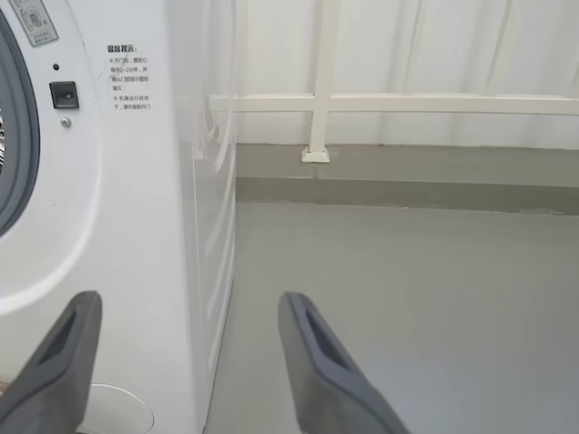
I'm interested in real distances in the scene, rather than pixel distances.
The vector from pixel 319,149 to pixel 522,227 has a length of 475 mm.
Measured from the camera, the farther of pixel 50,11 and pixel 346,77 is pixel 346,77.
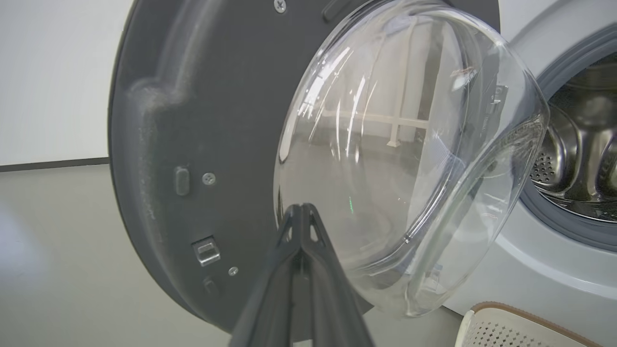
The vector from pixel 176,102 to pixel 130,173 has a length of 52 mm.
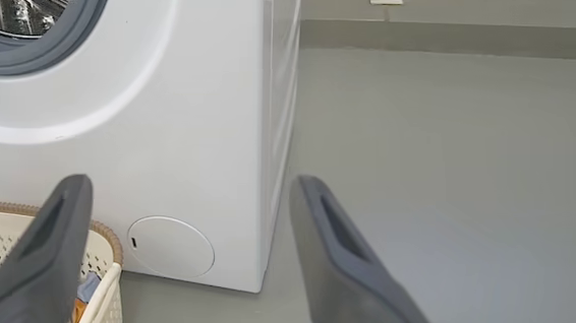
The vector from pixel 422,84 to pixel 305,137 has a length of 303 mm.
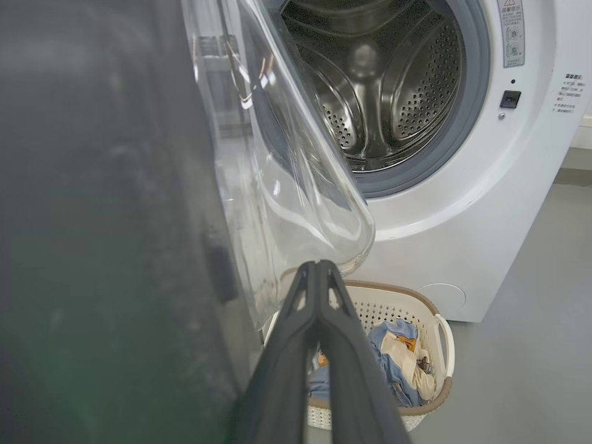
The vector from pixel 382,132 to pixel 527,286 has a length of 507 mm.
